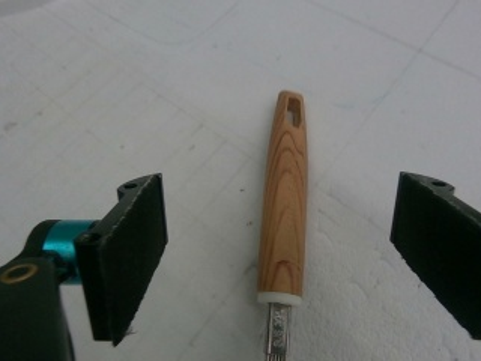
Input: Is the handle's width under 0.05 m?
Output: Yep
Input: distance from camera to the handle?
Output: 0.151 m or so.
